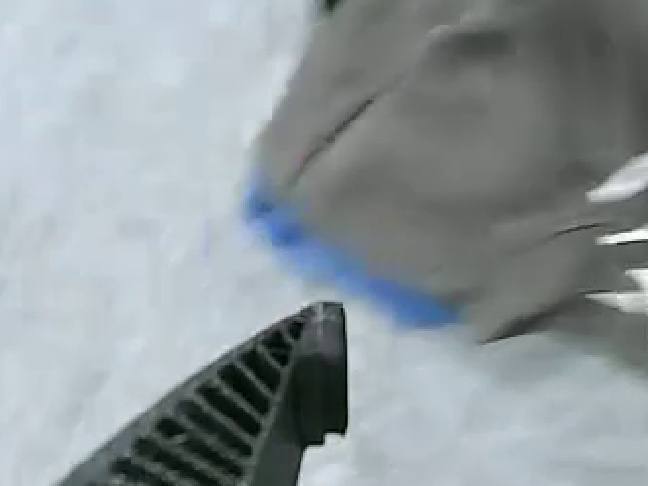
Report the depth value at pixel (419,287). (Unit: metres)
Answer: The camera is 0.257 m from pixel (419,287).
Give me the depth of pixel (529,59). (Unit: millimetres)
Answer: Maybe 246 mm.
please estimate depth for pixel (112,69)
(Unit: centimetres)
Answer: I'd estimate 31.7 cm.
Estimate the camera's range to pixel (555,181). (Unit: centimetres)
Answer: Its depth is about 24.7 cm.
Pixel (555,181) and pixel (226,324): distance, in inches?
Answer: My estimate is 4.4 in.
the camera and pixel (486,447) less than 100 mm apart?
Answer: nope
